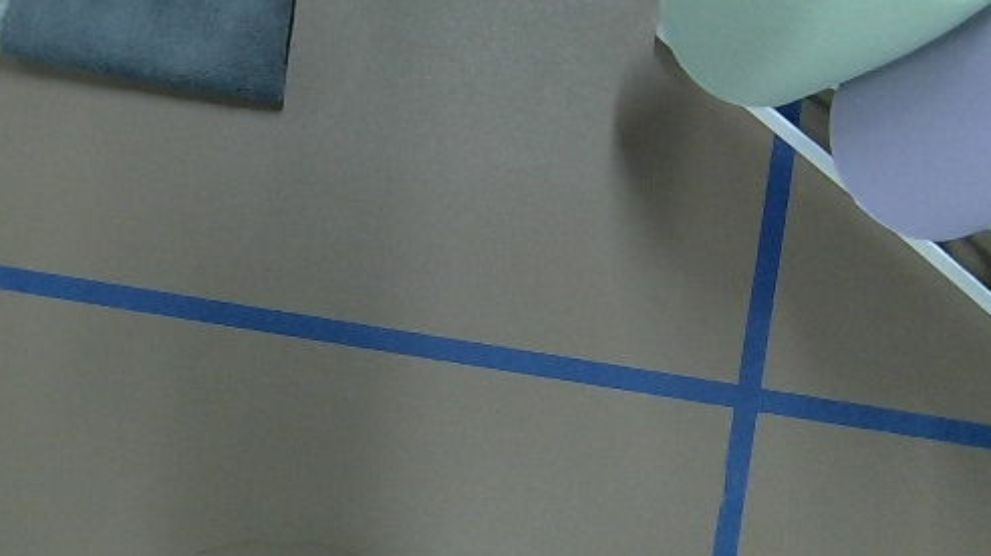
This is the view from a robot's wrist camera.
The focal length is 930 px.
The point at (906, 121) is 97 mm above the table.
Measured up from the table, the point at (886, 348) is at 0 mm.
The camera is 393 mm above the table.
